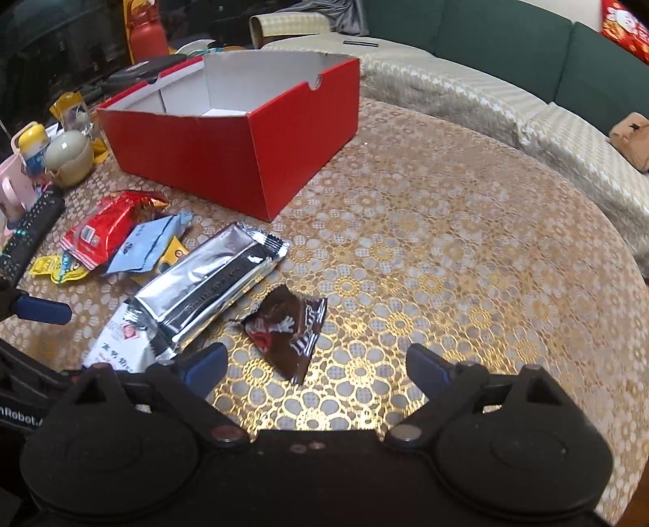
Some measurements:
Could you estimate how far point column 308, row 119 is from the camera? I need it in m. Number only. 0.253
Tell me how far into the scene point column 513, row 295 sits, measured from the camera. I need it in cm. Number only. 21.7
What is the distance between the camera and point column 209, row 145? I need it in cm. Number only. 21.6
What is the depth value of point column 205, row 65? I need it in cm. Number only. 38.2
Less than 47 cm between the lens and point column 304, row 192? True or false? true
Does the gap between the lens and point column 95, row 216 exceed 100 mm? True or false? true
